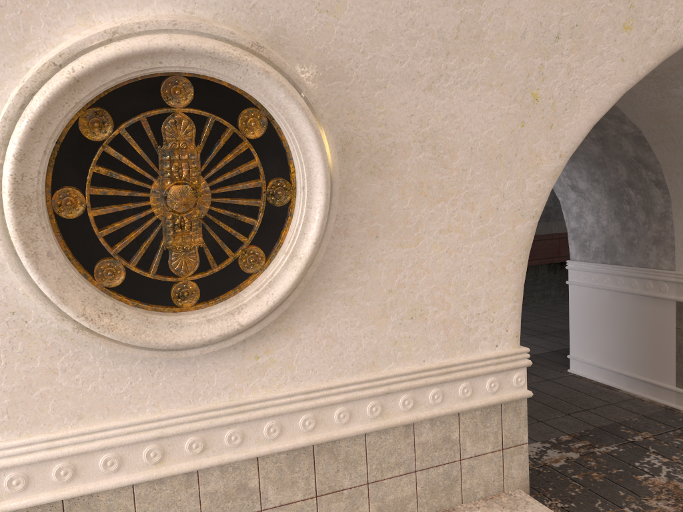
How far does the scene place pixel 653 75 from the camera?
13.7 ft

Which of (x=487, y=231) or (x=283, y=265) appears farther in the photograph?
(x=487, y=231)

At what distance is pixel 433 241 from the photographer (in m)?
2.67

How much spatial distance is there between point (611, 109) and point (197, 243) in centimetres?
401

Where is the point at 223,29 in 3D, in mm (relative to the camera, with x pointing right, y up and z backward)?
(-379, 727, -1892)

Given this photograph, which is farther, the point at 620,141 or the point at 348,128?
the point at 620,141

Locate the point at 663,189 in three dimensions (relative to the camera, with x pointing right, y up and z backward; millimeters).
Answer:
(2795, 575, -5126)

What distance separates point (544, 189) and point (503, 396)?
1039 millimetres

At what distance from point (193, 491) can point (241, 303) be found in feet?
2.63

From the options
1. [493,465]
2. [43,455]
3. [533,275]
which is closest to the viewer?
[43,455]

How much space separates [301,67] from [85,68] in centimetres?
73

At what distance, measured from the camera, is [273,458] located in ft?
8.30

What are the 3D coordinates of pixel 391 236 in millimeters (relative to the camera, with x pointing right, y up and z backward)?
(220, 86, -2585)

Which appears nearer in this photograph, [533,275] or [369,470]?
[369,470]

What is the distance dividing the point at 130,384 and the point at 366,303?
1.02m

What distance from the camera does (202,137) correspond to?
6.87 feet

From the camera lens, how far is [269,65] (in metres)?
2.01

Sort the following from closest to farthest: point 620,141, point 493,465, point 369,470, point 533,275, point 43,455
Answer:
point 43,455 → point 369,470 → point 493,465 → point 620,141 → point 533,275

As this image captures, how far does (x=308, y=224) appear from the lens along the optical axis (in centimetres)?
233

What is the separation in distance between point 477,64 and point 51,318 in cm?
190

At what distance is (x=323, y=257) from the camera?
8.15 ft

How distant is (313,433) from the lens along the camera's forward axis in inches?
102

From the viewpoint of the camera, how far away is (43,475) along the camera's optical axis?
7.18 feet
